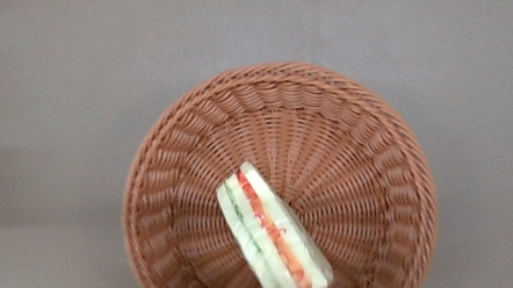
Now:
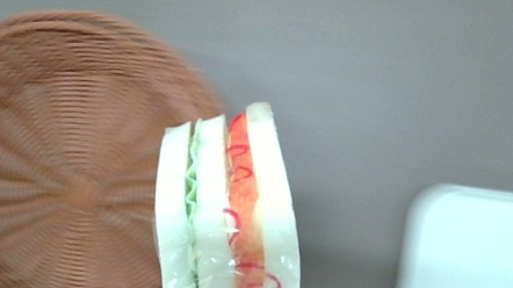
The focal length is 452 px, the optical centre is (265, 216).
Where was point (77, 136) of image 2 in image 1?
[264, 168]
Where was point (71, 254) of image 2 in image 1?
hidden
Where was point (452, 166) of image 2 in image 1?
out of view
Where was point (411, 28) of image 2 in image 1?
out of view
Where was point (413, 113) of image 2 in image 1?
out of view
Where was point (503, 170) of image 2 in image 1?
out of view
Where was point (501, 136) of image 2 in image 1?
out of view
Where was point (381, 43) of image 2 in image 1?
out of view
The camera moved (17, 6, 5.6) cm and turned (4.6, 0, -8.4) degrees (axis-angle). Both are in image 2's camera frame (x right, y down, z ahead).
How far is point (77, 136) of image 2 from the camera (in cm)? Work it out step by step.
In image 1: (264, 168)
Lens distortion: small
Corrected for the turn = (264, 168) rotated by (-4.6, 0, 8.4) degrees = (268, 205)
Parallax in x = 268 - 77 = 191 px
Pixels from centre = 268 - 265 = 3 px
Depth = (focal length * move right - pixels from centre * move ahead) / parallax = (452 * 17 - 3 * 5.6) / 191 = (7684 - 16.8) / 191 = 7667.2 / 191 = 40.1 cm
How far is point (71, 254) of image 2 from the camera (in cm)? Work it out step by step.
In image 1: hidden, so can't triangulate
Depth ~ 41.1 cm
